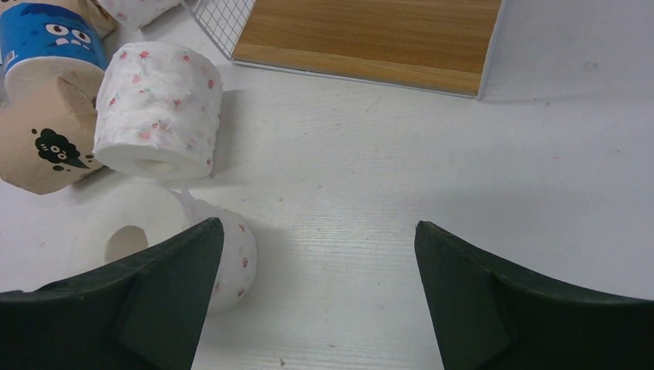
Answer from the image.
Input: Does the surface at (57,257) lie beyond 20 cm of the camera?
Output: yes
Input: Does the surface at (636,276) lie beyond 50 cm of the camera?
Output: no
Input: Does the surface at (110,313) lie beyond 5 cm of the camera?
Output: yes
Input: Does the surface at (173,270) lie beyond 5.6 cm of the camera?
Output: yes
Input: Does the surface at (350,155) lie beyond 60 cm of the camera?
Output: no
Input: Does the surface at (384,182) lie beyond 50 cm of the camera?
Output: no
